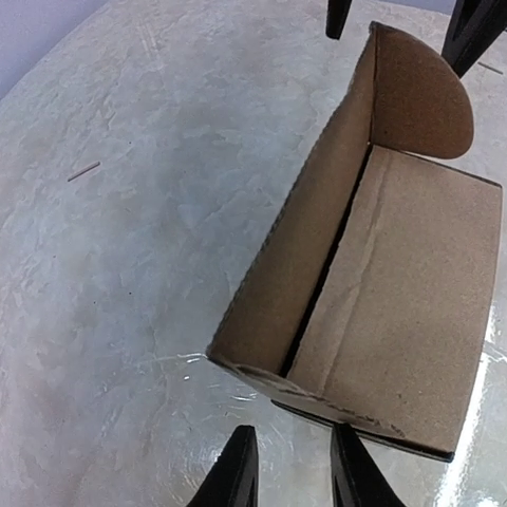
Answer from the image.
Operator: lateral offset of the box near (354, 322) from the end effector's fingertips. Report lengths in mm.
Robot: 20 mm right.
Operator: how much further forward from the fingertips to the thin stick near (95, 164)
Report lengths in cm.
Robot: 24.9 cm.
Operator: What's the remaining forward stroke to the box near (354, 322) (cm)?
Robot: 3.1 cm.
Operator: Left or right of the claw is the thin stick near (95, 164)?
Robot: Left.
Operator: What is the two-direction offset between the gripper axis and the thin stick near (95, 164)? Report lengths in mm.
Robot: 177 mm left and 27 mm up.
